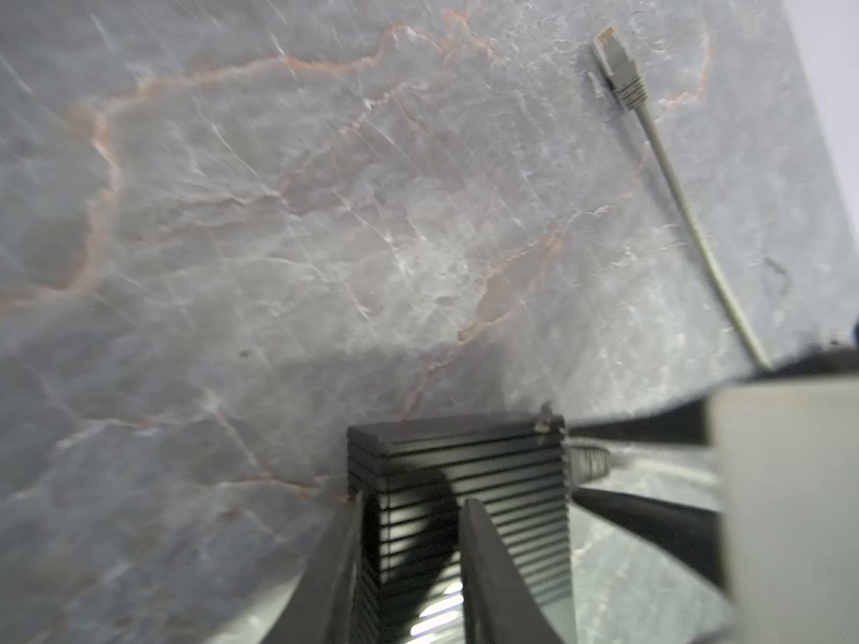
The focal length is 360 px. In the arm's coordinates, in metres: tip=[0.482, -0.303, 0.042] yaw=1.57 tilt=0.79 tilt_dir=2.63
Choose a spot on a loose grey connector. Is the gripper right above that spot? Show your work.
Loose grey connector: at (617, 73)
Going straight down, the gripper lands at: (402, 526)
Offset right in the image ~ 0.138 m
Offset up in the image ~ 0.195 m
Image right, in the arm's axes = (cos(yaw), sin(yaw)) = (cos(1.57), sin(1.57)) = (0.001, 1.000)
Image up, in the arm's axes = (-sin(yaw), cos(yaw)) = (-1.000, 0.001)
Move = offset right * image right + offset up * image up = 0.138 * (0.001, 1.000) + 0.195 * (-1.000, 0.001) = (-0.195, 0.138) m
Goal = tip + move = (0.482, -0.303) + (-0.195, 0.138) = (0.287, -0.165) m
Length of the move = sqrt((-0.195)**2 + 0.138**2) = 0.239 m
Lined up (within 0.02 m)? 0.239 >= 0.02, so no
